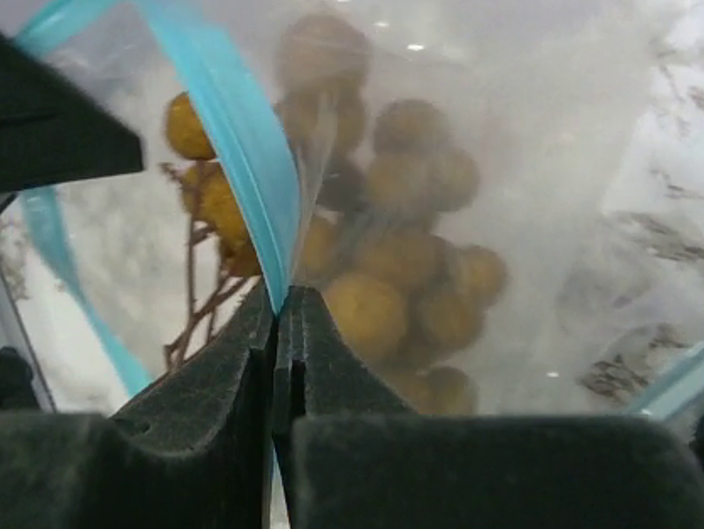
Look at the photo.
Q1. What depth would a depth sensor at the camera report for point <601, 252>? [centimeters] Format: JSON
A1. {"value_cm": 43.0}

Q2. Estimate the depth separation of point <92, 174> relative to point <451, 518>. [centimeters] Format: JSON
A2. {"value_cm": 19.2}

Q3. Who's farther from the camera here, point <532, 56> or point <34, 36>? Format: JSON
A3. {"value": "point <532, 56>"}

Q4. Which is nearer to the camera, would you say: point <156, 398> or point <622, 335>? Format: JSON
A4. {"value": "point <156, 398>"}

